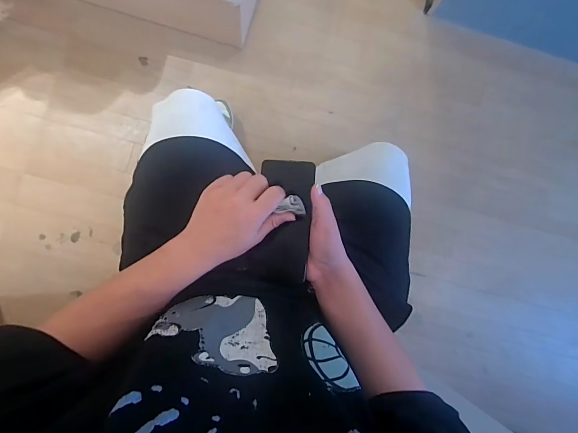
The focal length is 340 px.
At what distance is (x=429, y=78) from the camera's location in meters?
1.39

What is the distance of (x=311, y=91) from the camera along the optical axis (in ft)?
4.19

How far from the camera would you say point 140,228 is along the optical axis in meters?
0.52

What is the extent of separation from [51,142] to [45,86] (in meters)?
0.27

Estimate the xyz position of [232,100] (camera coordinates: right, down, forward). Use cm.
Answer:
(-21.3, -43.5, 127.8)

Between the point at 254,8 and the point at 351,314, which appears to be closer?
the point at 351,314

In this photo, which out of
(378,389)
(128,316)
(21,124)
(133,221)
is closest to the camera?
(128,316)

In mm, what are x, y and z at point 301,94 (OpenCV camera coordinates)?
(45, -457, 1272)

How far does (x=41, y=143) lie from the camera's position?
1.10 meters

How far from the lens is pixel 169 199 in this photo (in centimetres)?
51.0

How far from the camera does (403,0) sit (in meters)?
1.38

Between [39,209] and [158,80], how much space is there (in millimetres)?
591

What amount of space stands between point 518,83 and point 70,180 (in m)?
1.47

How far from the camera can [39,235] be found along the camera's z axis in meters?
1.11

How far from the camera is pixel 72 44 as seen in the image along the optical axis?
125.8 cm

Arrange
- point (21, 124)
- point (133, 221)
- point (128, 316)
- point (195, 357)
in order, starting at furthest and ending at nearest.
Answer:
point (21, 124) > point (133, 221) > point (128, 316) > point (195, 357)

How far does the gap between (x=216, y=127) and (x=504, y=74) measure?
0.99 m

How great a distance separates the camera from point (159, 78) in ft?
3.99

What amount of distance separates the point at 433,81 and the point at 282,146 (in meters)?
0.68

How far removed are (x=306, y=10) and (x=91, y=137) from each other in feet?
2.97

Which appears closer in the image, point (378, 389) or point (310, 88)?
point (378, 389)

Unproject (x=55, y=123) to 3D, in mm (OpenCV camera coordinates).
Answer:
(-772, -307, 1122)
